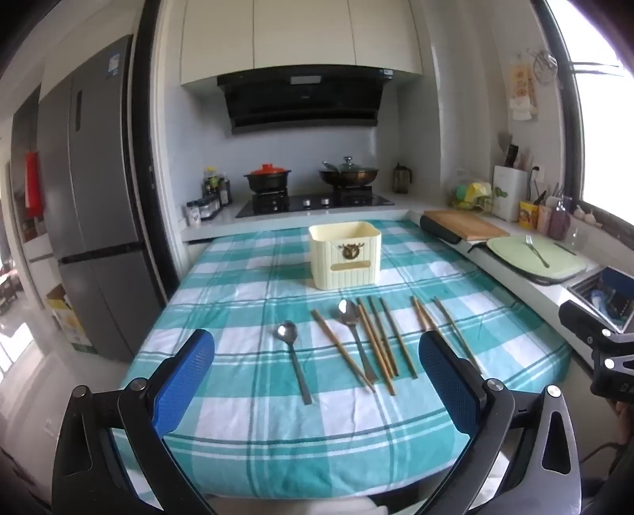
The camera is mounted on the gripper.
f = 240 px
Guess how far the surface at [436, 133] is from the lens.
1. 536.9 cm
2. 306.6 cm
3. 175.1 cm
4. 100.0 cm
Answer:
4
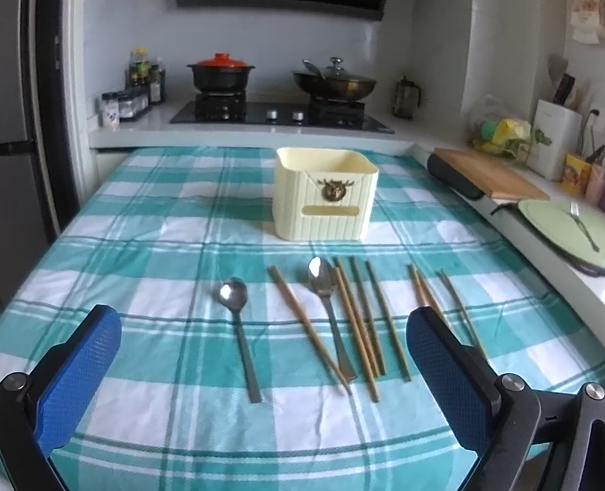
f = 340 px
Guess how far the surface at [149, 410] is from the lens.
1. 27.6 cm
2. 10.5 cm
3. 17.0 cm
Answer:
1
